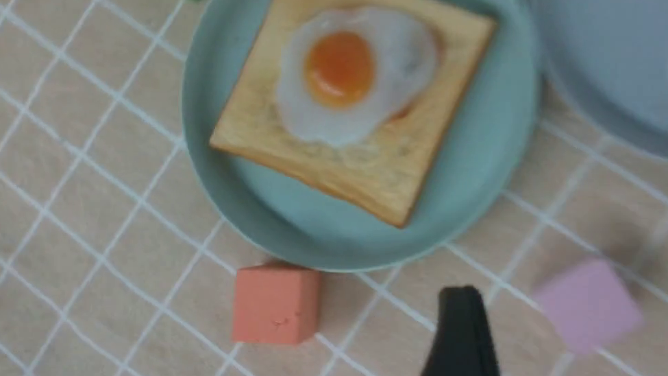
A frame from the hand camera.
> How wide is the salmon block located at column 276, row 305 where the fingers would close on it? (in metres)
Roughly 0.05 m.
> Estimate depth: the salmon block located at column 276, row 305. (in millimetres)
Roughly 308 mm.
